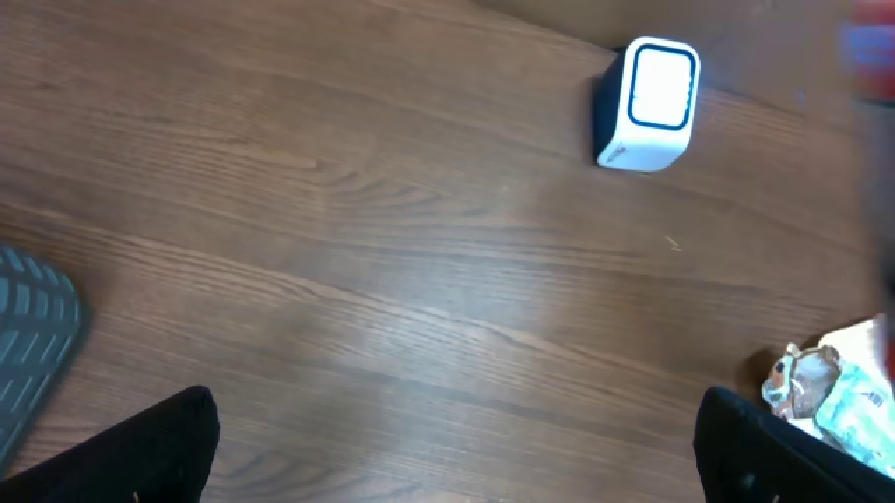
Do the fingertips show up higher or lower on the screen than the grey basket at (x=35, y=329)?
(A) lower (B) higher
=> (A)
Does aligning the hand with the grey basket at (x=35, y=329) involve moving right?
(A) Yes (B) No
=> (B)
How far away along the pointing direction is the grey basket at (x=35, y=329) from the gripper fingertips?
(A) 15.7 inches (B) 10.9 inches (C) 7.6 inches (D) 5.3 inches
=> (C)
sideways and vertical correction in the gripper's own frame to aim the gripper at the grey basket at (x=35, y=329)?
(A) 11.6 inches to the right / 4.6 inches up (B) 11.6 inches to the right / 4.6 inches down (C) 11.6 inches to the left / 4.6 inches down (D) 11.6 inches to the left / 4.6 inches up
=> (C)
